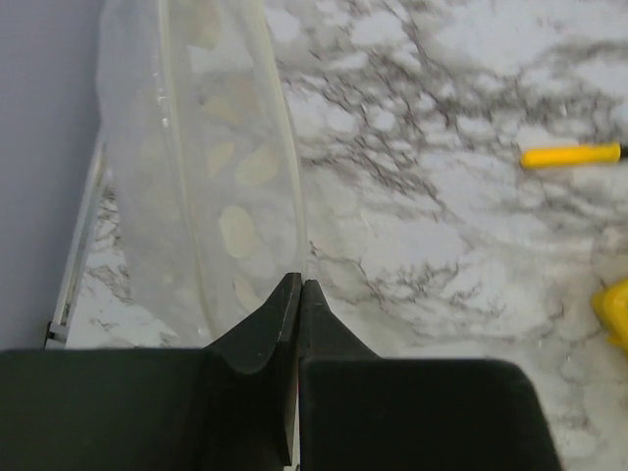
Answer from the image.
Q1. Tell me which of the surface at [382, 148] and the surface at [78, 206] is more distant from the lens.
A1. Of the surface at [382, 148] and the surface at [78, 206], the camera is farther from the surface at [78, 206].

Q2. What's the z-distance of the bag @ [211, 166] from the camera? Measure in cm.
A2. The distance between the lens and the bag @ [211, 166] is 41.8 cm.

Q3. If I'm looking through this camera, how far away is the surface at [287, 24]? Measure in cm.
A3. From the lens, the surface at [287, 24] is about 41.6 cm away.

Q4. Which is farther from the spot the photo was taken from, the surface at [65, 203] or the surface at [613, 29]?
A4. For the surface at [65, 203] versus the surface at [613, 29], the deeper object is the surface at [65, 203].

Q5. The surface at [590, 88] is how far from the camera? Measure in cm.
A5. The camera depth at the surface at [590, 88] is 36.7 cm.

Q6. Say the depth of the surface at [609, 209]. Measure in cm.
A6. The camera sees the surface at [609, 209] at a depth of 35.7 cm.

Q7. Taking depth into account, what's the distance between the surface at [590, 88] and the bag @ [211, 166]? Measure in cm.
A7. The segment joining the surface at [590, 88] and the bag @ [211, 166] has a length of 38.8 cm.

